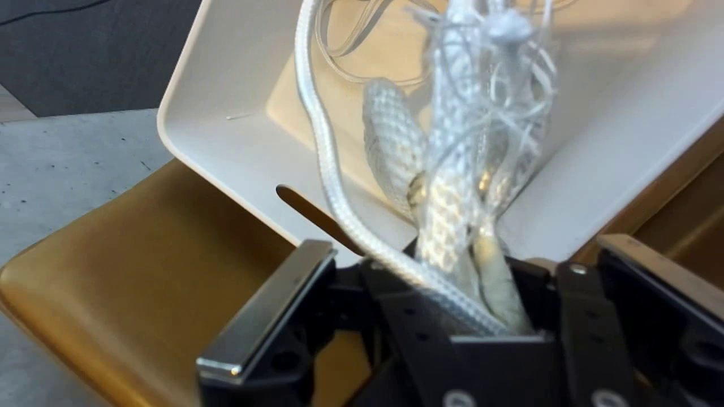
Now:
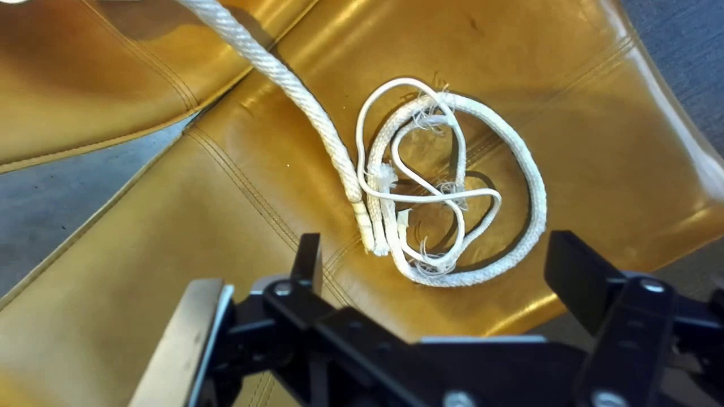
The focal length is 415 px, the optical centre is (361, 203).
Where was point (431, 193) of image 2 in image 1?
out of view
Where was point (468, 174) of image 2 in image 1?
out of view
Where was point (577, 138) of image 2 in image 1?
out of view
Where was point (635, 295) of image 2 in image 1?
on the gripper
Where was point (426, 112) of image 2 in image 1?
out of view
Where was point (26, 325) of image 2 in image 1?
out of view
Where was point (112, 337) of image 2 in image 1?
out of view
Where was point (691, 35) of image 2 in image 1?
out of view
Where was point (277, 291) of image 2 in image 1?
on the gripper
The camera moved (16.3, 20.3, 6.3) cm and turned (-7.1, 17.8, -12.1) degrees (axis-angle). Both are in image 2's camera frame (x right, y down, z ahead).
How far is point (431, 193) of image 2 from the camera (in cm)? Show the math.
In image 1: out of view, so can't triangulate
Depth ~ 45.7 cm
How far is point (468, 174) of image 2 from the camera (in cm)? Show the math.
In image 1: out of view, so can't triangulate
Depth ~ 44.8 cm
